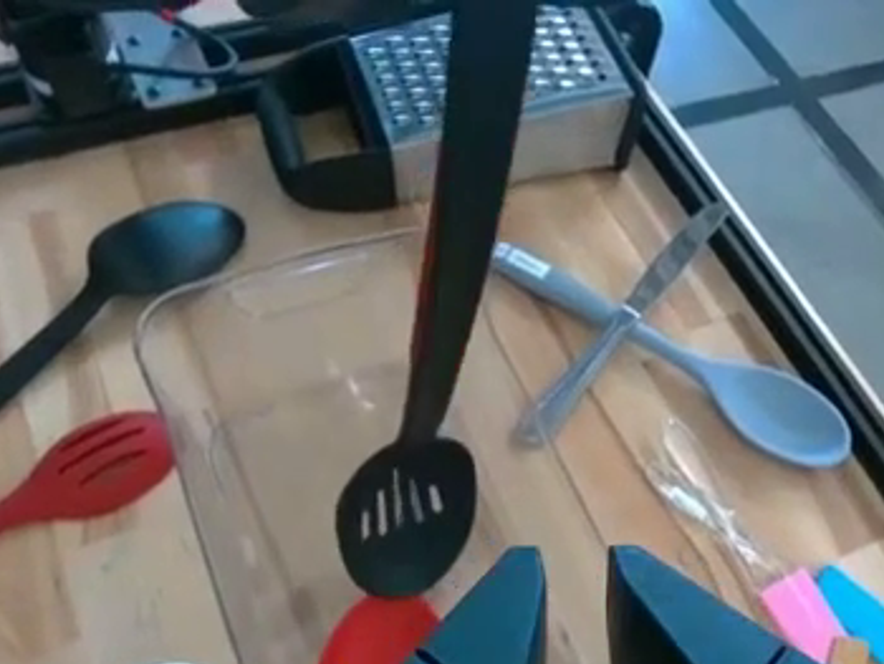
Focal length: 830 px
Q: Is the red utensil near 107,463 farther from the right or left edge of the photo?
(A) left
(B) right
A: (B) right
Q: Swiping on a touchscreen showing this image from the red utensil near 107,463 straight over to the grey spoon near 776,407, would the swipe go left or right?
(A) left
(B) right
A: (B) right
Q: To push the grey spoon near 776,407 off the farther of the photo's left and right edges, which side of it do I poke, right or left?
(A) left
(B) right
A: (B) right
